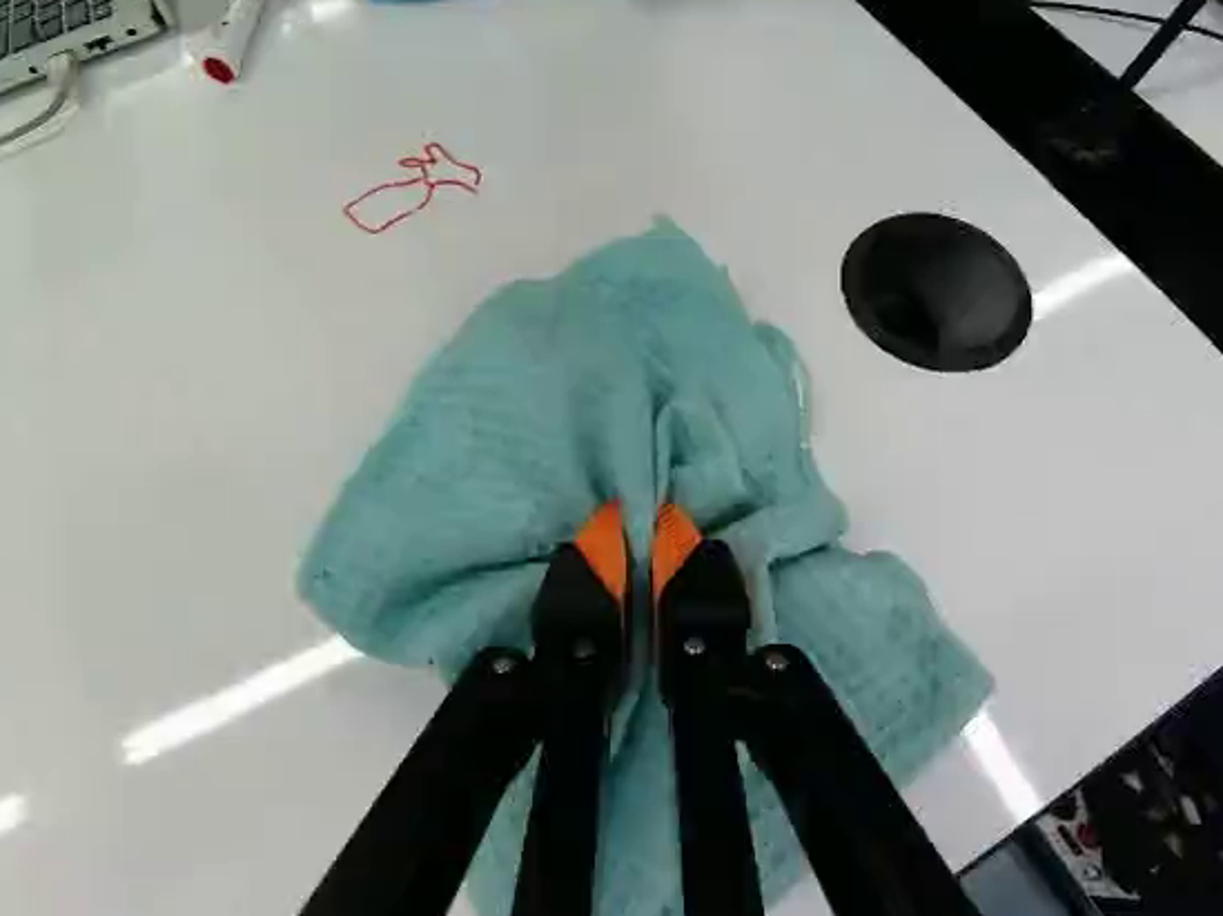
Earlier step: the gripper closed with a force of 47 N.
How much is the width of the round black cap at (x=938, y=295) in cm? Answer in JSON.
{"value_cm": 9.0}

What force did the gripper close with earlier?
The gripper closed with a force of 47 N.

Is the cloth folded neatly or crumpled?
Crumpled

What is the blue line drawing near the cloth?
The line drawing near the cloth is red, not blue, and looks like a loose scribble with a loop.

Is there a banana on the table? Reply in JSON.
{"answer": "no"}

